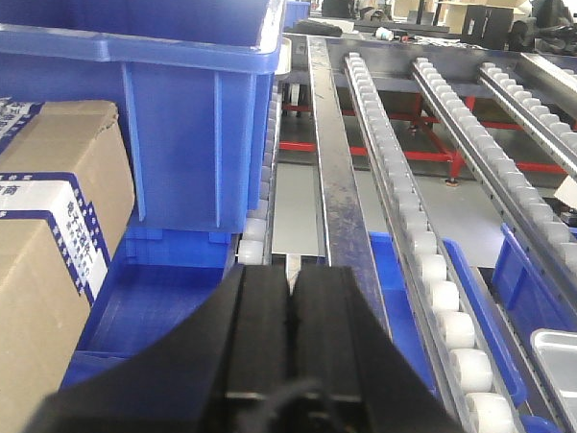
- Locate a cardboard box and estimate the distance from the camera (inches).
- 43,246, 10 in
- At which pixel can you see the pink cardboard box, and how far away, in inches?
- no pink cardboard box in this image
